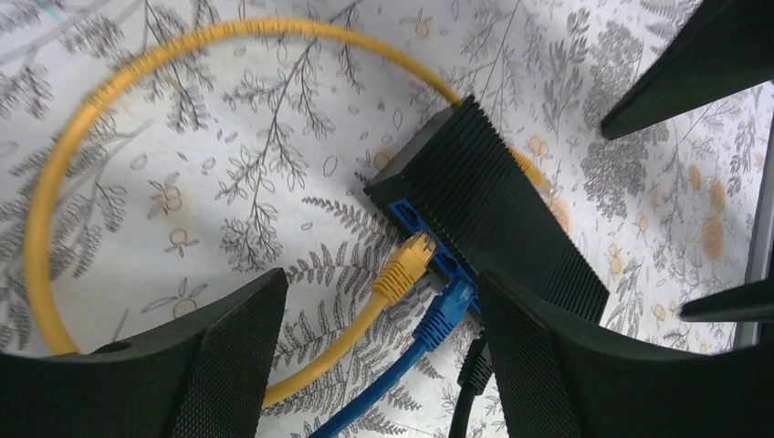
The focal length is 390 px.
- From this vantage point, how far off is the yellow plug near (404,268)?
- About 0.16 meters from the camera.
